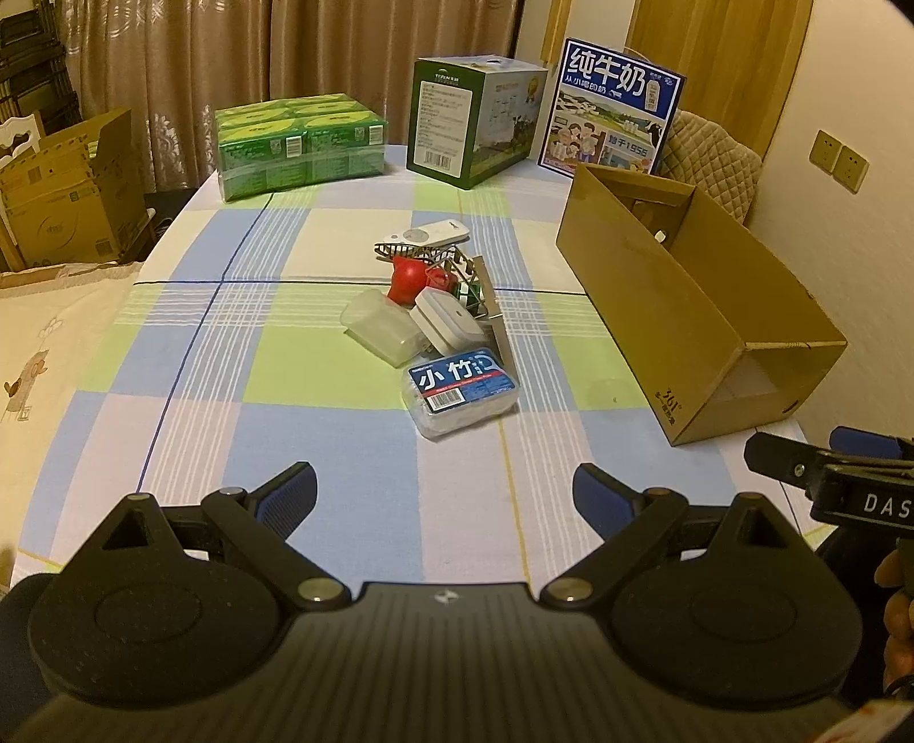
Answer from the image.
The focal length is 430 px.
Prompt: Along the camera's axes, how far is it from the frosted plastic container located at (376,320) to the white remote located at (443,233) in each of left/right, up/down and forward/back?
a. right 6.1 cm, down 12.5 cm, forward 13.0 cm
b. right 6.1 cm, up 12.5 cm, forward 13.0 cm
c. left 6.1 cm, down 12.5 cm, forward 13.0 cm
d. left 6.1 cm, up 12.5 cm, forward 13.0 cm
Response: b.

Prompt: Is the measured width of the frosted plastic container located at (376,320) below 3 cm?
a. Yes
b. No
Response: b.

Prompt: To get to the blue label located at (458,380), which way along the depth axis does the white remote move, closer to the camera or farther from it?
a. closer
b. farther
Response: a.

